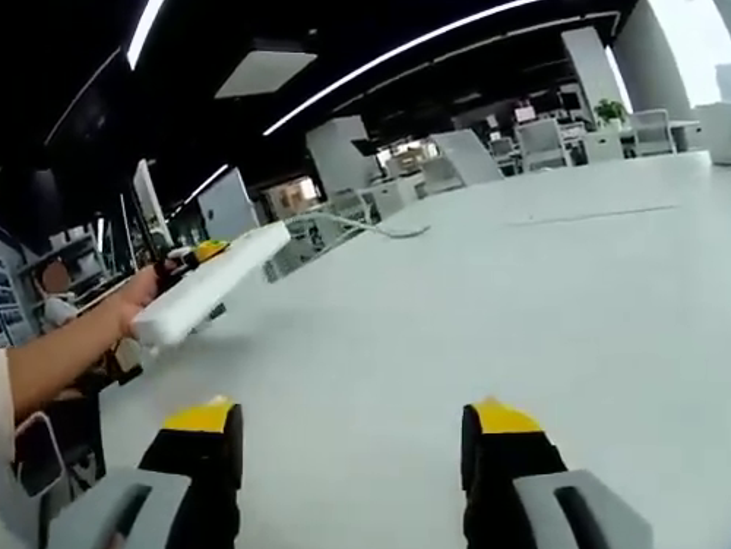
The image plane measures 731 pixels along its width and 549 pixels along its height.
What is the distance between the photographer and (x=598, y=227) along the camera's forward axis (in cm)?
31.9

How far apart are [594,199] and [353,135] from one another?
589.5 centimetres

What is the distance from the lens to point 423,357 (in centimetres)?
22.8

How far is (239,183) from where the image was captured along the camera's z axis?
7.332 ft

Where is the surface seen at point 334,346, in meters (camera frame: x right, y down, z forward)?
(-0.030, 0.070, 0.293)

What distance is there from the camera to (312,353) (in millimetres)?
293

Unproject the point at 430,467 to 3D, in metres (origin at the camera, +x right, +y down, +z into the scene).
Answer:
(0.034, 0.097, 0.131)

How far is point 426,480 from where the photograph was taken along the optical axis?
12.4 cm

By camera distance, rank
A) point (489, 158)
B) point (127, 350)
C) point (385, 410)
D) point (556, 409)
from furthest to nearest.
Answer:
point (489, 158), point (127, 350), point (385, 410), point (556, 409)

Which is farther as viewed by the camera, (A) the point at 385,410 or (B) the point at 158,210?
(B) the point at 158,210

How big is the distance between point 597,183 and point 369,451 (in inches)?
26.79

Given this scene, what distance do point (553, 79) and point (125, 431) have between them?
20.986 feet

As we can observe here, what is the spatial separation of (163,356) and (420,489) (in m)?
0.457

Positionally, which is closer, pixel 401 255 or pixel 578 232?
pixel 578 232

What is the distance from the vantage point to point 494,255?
0.366 m

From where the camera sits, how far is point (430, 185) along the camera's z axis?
3.385 m

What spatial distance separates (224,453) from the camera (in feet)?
0.245

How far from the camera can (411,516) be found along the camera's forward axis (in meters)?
0.106

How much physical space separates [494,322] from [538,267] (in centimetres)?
10.9

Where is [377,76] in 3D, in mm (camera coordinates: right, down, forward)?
(256, -3483, 4640)

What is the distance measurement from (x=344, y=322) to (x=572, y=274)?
0.247 m

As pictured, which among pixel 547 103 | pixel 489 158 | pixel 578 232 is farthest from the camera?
pixel 547 103

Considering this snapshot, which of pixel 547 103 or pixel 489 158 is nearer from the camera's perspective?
pixel 489 158
